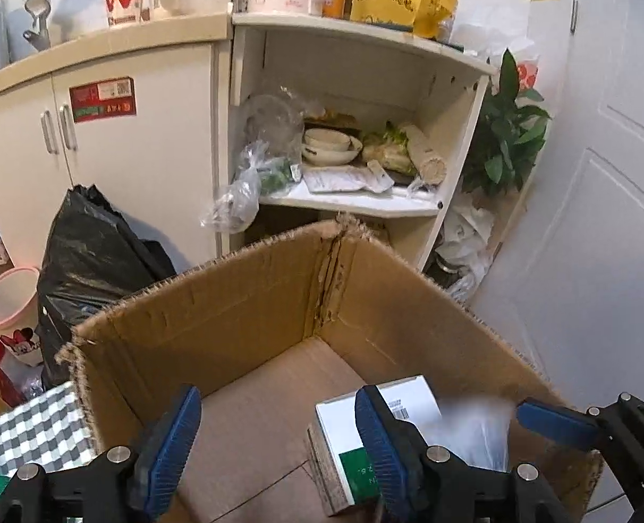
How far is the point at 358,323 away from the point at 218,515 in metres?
0.210

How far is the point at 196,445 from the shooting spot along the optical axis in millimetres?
231

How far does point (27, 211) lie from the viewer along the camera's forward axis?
56.0cm

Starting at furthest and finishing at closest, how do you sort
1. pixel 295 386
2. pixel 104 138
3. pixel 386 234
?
pixel 386 234 → pixel 104 138 → pixel 295 386

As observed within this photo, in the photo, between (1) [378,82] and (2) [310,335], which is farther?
(1) [378,82]

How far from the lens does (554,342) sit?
2.201ft

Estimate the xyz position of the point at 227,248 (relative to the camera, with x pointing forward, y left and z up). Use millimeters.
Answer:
(701, 206, 32)

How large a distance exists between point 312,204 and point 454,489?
0.634 metres

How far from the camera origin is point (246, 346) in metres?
0.269

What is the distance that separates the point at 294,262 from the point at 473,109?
1.871 feet

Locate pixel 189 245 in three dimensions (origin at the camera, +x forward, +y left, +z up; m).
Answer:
(0.678, 0.286, 0.041)

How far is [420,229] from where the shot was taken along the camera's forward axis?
0.833 m

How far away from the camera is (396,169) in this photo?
2.468 ft

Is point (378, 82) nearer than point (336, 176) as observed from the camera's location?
No

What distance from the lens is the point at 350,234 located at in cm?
26.2

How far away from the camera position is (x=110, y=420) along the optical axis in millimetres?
132

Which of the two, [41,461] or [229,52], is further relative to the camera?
[229,52]

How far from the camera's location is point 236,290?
8.78 inches

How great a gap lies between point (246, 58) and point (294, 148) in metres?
0.230

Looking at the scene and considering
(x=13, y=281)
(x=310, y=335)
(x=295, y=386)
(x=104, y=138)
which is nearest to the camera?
(x=295, y=386)

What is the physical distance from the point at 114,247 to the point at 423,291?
544 mm

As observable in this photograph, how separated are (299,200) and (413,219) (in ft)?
1.217

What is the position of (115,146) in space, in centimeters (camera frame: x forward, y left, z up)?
(51.6, 38.5, 24.0)
